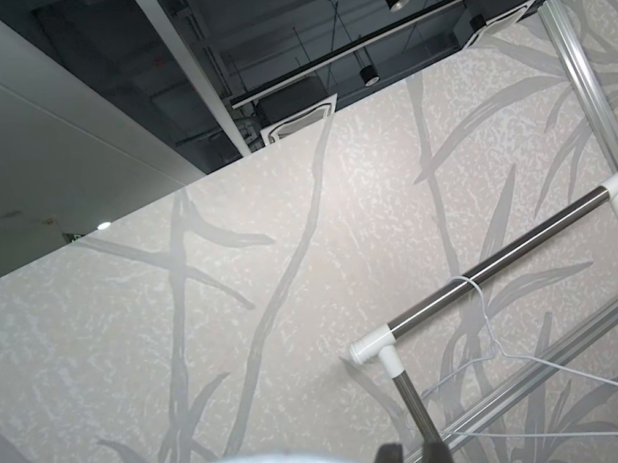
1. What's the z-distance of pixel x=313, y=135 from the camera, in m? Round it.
0.71
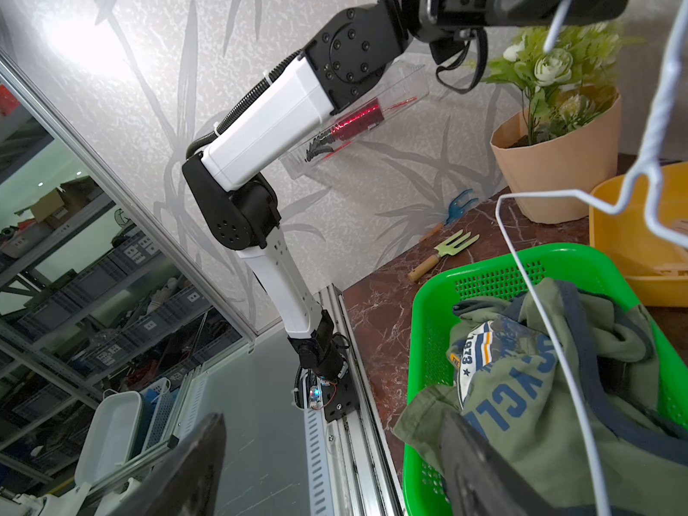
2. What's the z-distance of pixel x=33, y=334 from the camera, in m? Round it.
1.93
